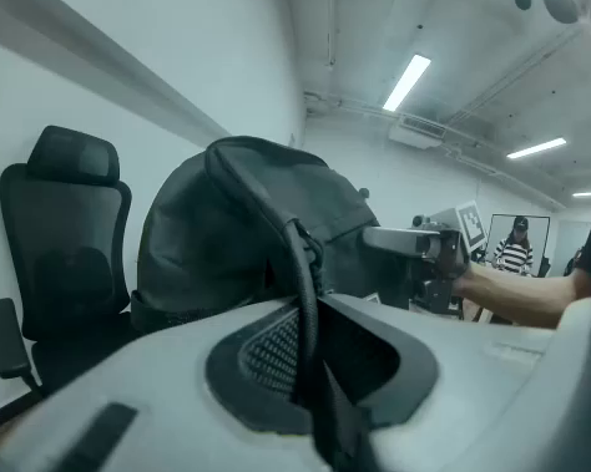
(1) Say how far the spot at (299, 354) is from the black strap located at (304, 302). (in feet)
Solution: 0.1 feet
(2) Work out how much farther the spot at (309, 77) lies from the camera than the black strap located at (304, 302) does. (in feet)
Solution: 7.5 feet
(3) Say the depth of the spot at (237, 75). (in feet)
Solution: 3.4 feet
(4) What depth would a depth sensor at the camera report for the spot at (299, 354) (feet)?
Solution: 0.3 feet
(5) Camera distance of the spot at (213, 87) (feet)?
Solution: 2.9 feet
